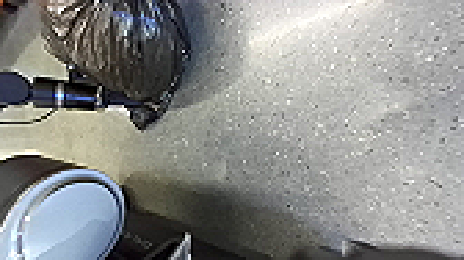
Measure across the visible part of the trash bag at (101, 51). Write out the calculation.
Physical size ~ 24.4 cm
Endpoints: (51, 51), (186, 51)
Size in the image = 186 - 51 = 135 px
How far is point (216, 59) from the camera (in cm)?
47.3
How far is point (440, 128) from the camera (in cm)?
29.4
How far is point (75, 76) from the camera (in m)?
0.521
